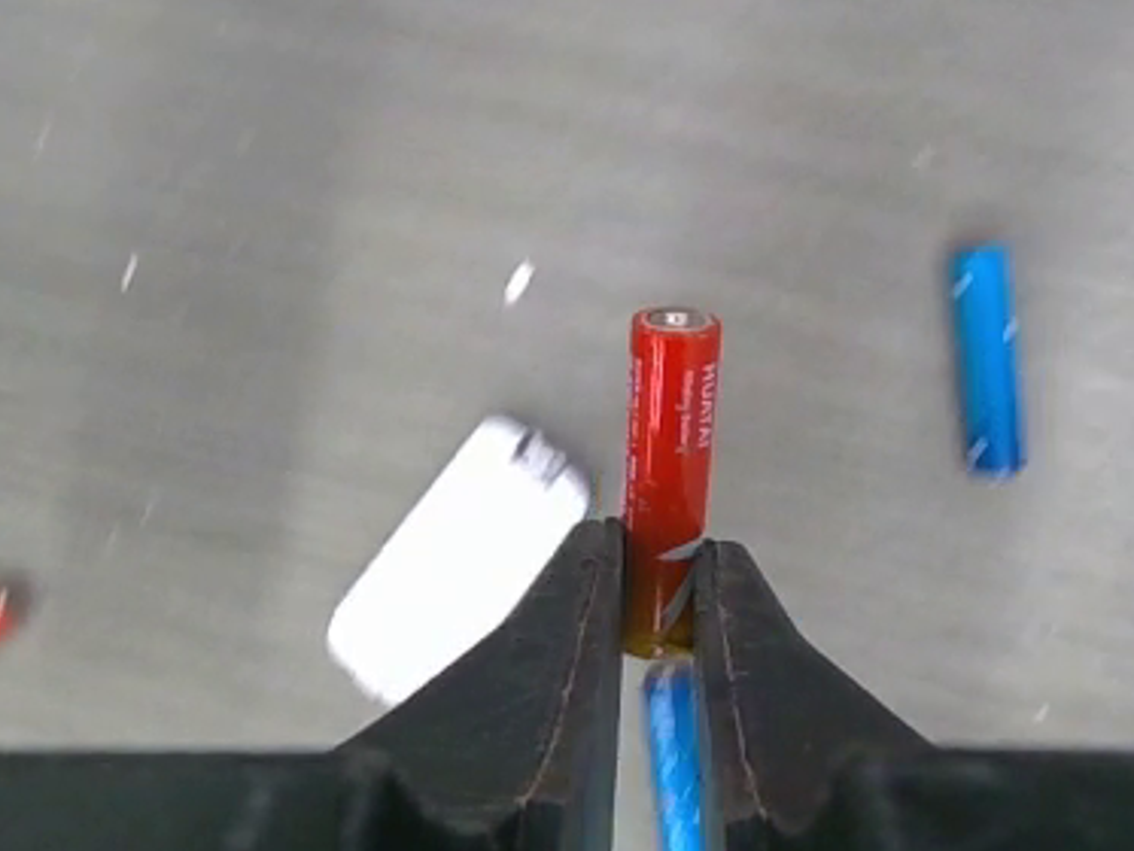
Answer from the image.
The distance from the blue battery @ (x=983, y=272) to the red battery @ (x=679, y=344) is 4 inches.
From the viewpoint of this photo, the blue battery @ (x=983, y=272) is 9 inches away.
